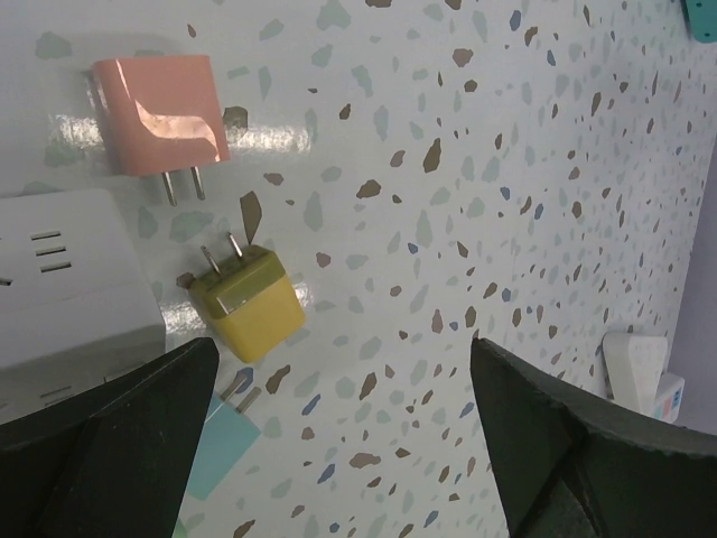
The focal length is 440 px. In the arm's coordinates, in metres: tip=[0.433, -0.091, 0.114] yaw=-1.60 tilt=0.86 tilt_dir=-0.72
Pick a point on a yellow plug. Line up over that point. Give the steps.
Yellow plug: at (247, 300)
Going straight down, the gripper lands at: (253, 296)
Offset right in the picture: about -0.003 m
Offset up in the picture: about -0.002 m
Picture right, in the arm's axes = (cos(yaw), sin(yaw)) = (cos(-1.60), sin(-1.60)) = (-0.029, -1.000)
Picture up, in the arm's axes = (-sin(yaw), cos(yaw)) = (1.000, -0.029)
Move = offset right * picture right + offset up * picture up = -0.003 * (-0.029, -1.000) + (-0.002) * (1.000, -0.029) = (-0.002, 0.003) m
Goal = tip + move = (0.433, -0.091) + (-0.002, 0.003) = (0.431, -0.088) m
Length of the move = sqrt((-0.002)^2 + 0.003^2) = 0.004 m
Lined up before moving (within 0.02 m)? 0.004 < 0.02, so yes
